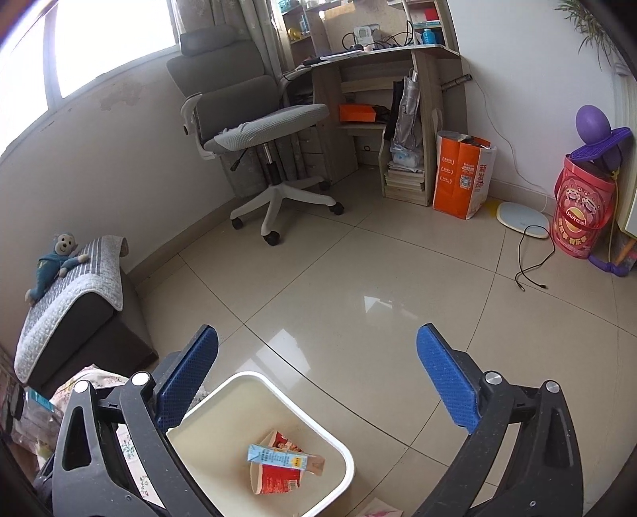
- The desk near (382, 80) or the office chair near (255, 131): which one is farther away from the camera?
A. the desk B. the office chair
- A
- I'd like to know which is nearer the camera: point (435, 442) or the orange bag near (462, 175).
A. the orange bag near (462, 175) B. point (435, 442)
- B
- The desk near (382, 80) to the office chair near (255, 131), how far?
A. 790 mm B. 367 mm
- A
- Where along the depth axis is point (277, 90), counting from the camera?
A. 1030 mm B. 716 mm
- A
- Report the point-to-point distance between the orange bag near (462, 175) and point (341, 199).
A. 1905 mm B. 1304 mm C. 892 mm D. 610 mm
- D
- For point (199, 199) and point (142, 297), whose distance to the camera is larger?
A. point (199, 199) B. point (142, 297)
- A
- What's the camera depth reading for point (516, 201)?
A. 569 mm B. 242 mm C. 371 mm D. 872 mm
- D
